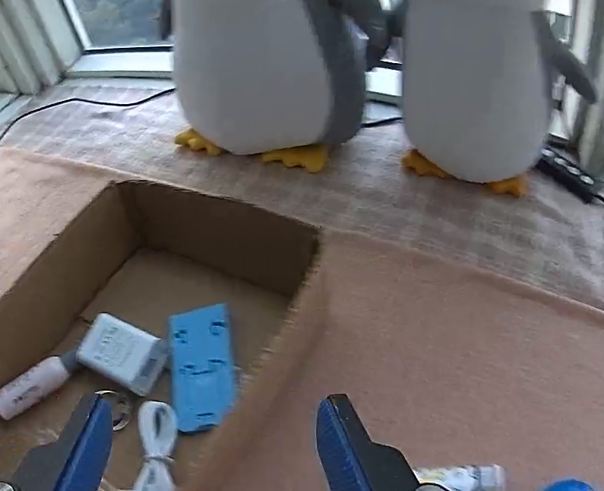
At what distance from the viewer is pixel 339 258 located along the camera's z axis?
32.6cm

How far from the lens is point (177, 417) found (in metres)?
0.245

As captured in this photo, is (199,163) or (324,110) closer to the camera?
(324,110)

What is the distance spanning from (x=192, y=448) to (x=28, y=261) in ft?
0.787

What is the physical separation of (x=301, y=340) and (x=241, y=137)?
21.1cm

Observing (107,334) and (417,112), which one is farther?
(417,112)

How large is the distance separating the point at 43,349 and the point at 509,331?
1.019ft

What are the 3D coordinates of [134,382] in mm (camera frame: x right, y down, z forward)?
(-94, 78, 246)

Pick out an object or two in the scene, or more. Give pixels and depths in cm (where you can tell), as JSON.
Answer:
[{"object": "open cardboard box", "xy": [287, 356]}, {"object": "white charger", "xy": [124, 352], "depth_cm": 25.6}, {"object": "small labelled bottle", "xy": [469, 481], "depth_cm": 20.7}]

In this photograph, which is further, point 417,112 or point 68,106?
point 68,106

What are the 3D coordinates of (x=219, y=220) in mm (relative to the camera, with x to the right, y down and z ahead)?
(-52, -16, 292)

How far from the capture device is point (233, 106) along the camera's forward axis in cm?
37.7

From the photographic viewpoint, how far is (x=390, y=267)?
12.46 inches

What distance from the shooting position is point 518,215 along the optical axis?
340mm

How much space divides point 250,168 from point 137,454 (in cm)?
25.8

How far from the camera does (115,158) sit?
17.69 inches

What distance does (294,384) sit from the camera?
265mm

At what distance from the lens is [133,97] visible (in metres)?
0.535
